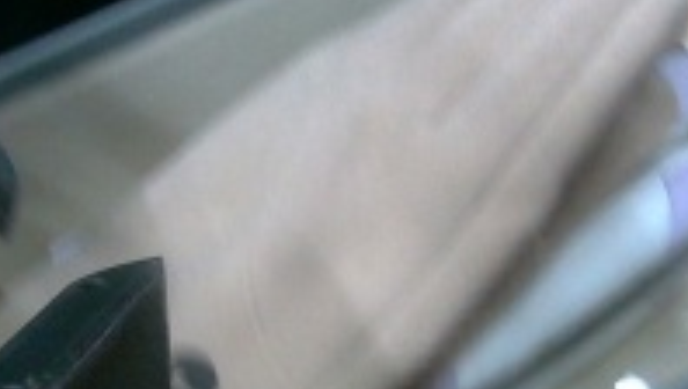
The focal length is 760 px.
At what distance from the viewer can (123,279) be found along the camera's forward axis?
0.288 ft

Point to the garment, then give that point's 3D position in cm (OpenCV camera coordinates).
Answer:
[443,154], at (2.3, -0.9, 17.4)

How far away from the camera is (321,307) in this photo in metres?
0.161

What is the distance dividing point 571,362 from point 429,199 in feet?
0.257

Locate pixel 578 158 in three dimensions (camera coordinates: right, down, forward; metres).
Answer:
(0.056, -0.008, 0.180)

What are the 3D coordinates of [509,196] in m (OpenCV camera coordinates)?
(0.037, 0.001, 0.168)

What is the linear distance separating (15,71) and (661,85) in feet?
0.643

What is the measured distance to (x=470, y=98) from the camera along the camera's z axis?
0.182 metres

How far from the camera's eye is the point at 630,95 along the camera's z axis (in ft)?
0.631

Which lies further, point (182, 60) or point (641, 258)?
point (182, 60)

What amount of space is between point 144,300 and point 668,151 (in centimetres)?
15.7

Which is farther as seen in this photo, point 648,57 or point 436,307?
point 648,57

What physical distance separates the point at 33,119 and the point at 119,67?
3.3 centimetres

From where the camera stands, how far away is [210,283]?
0.561 feet

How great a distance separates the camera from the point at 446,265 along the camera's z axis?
161mm

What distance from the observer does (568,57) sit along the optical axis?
0.611ft

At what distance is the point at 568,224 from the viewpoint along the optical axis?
0.185 m

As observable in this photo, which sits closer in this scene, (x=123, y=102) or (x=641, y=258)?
(x=641, y=258)
